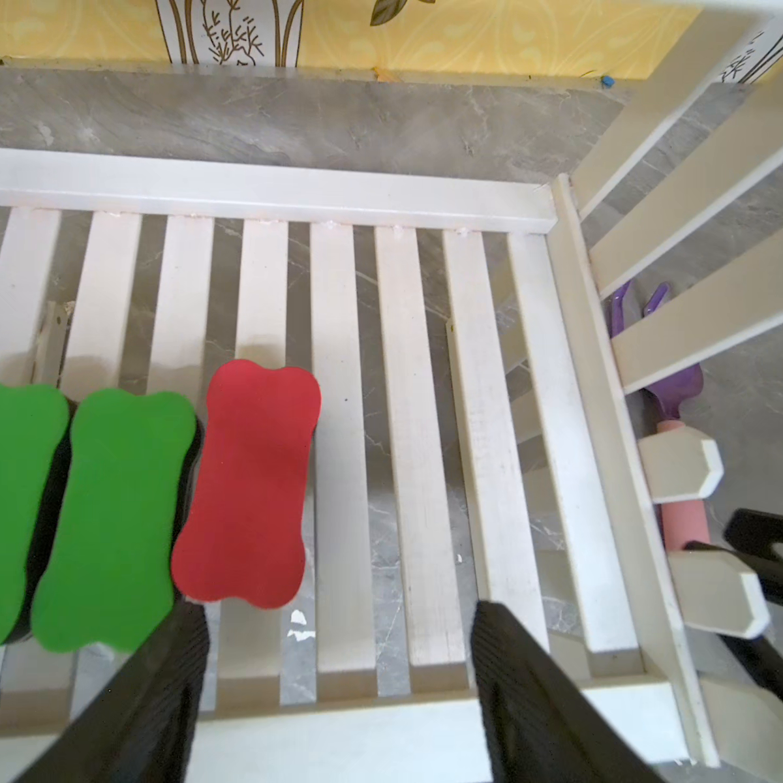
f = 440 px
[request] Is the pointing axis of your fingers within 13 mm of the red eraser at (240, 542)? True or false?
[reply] False
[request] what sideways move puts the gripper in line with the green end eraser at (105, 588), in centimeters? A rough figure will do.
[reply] About 6 cm left, I think.
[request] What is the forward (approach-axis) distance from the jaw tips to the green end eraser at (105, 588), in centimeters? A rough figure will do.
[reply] 2 cm or so.
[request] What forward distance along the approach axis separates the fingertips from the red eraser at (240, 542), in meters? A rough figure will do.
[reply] 0.03 m or so.
